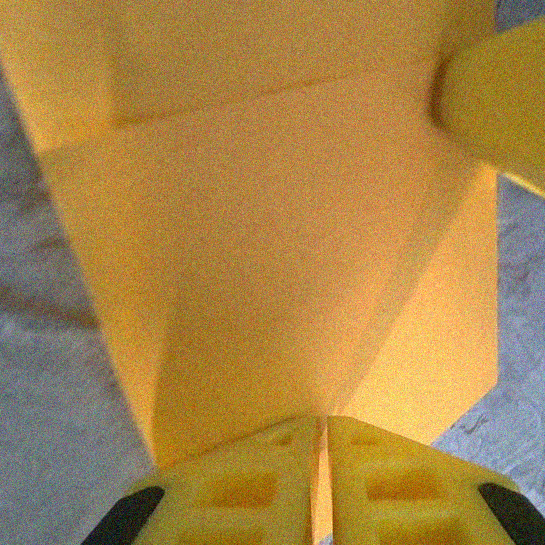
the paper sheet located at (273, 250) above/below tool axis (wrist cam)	Up 4.2 cm
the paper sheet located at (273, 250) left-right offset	Left 0.8 cm
